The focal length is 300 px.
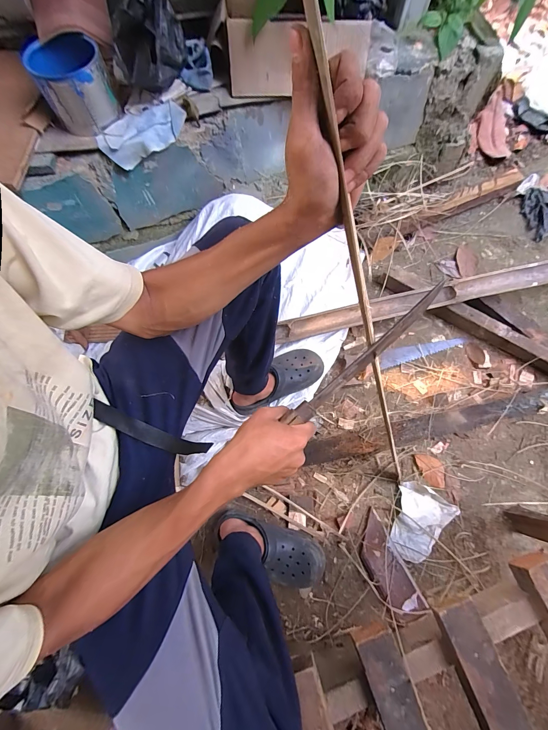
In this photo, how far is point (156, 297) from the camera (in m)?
0.360

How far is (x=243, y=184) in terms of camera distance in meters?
0.907

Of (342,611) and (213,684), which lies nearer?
(213,684)

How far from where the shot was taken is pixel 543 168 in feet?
3.764

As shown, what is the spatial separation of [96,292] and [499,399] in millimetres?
1009

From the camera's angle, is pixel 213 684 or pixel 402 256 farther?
pixel 402 256

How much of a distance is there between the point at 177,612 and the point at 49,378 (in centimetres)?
31.7

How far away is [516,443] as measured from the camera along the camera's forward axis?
82.9 cm

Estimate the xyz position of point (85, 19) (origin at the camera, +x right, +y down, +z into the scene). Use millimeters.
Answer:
(-415, -763, 652)

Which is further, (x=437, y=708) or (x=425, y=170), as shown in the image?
(x=425, y=170)

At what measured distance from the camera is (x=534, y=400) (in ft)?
2.685

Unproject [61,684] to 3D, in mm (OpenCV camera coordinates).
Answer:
(-438, 661, 610)

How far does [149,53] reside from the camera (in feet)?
2.160

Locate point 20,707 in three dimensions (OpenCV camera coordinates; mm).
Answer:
(-499, 675, 582)

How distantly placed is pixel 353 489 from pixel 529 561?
371mm

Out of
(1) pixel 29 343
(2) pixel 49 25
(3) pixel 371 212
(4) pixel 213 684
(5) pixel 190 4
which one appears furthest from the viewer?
(3) pixel 371 212

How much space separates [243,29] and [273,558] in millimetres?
1203

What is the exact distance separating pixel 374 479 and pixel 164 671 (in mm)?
611

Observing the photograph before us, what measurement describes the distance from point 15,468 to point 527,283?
46.90 inches

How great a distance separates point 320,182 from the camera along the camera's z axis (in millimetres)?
230

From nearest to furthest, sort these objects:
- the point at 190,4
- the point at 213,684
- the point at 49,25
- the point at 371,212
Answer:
the point at 213,684, the point at 49,25, the point at 190,4, the point at 371,212

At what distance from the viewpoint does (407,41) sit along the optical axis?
0.826 meters

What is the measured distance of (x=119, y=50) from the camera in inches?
26.80
